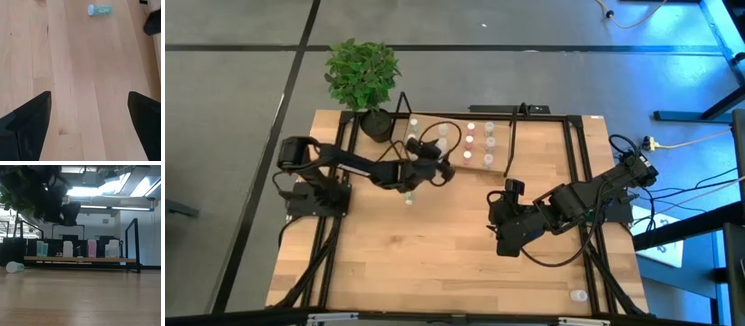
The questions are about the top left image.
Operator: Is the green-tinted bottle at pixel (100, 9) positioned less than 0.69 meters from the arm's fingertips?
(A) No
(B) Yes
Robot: (B) Yes
